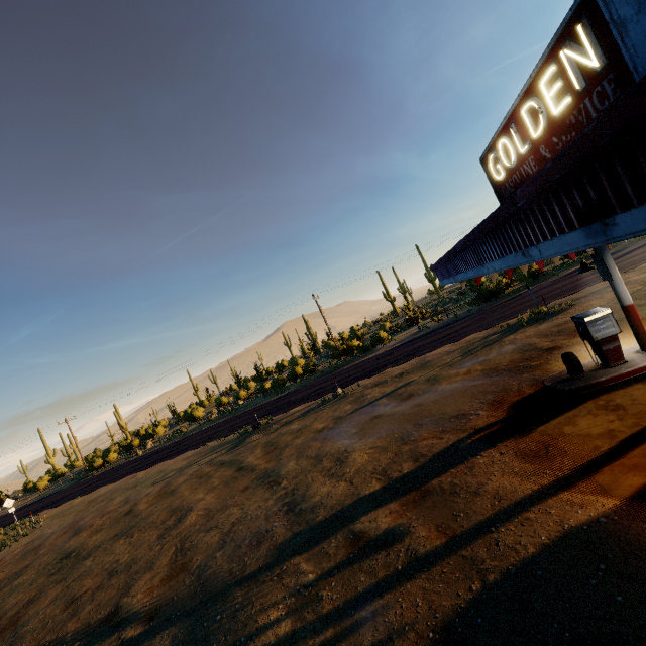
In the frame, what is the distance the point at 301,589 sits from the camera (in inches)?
244

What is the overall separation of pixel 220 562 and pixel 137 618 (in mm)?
2079

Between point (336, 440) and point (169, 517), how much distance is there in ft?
25.5

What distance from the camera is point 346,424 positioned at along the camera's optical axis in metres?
14.6

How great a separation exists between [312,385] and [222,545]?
2014 centimetres

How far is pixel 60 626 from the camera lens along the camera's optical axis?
29.9 ft

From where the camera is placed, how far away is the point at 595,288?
17.2m

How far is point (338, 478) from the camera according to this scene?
9.90m

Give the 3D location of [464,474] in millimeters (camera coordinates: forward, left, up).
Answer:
(7297, -3204, -3432)

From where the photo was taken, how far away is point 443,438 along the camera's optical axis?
9.39m

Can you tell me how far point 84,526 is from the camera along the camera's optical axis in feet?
60.3

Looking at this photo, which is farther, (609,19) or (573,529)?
(573,529)

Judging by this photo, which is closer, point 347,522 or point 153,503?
point 347,522

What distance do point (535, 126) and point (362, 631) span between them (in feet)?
30.1

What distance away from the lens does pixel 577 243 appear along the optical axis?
114 inches

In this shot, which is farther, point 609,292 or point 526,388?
point 609,292

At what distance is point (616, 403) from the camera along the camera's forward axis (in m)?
7.45

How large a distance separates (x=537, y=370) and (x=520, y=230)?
358 inches

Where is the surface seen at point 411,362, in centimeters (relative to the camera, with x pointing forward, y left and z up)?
(1995, -546, -246)

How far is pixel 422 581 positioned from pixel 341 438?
316 inches

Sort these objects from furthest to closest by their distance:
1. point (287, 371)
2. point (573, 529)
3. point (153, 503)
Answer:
1. point (287, 371)
2. point (153, 503)
3. point (573, 529)

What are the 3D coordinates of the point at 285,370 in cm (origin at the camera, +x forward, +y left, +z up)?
(6450, 756, -957)

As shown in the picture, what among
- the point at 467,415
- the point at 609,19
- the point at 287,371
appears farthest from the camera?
the point at 287,371
